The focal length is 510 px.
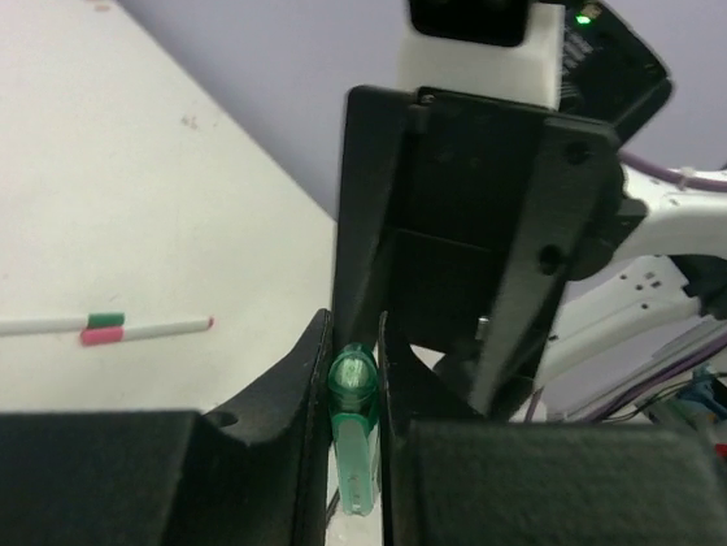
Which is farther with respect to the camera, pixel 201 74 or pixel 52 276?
pixel 201 74

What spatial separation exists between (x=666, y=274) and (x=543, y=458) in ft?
1.621

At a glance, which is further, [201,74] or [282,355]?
[201,74]

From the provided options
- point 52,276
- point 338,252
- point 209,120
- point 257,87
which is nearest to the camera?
point 338,252

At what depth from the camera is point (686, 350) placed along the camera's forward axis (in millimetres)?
708

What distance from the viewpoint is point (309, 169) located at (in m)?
0.835

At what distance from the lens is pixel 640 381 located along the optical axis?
2.457 feet

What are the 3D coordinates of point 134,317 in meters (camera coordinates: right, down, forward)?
(-0.207, 0.040, 0.464)

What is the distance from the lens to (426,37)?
163mm

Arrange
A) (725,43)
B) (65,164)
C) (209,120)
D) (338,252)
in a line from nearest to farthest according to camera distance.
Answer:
(338,252)
(65,164)
(725,43)
(209,120)

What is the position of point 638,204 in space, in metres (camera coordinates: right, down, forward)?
(0.168, -0.042, 0.301)

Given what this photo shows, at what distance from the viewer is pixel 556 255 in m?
0.154

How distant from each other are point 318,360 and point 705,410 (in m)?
1.553

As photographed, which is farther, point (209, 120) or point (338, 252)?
point (209, 120)

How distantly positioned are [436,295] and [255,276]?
44.5 centimetres

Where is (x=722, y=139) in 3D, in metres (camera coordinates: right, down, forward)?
(0.454, -0.168, 0.614)

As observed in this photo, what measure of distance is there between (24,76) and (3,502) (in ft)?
2.211

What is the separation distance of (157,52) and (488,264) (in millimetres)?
778

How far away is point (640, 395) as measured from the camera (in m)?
0.757

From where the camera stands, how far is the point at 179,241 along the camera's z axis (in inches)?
22.11

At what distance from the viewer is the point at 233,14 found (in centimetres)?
78.2

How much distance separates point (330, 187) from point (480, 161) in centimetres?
68.4

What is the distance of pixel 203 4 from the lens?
791mm
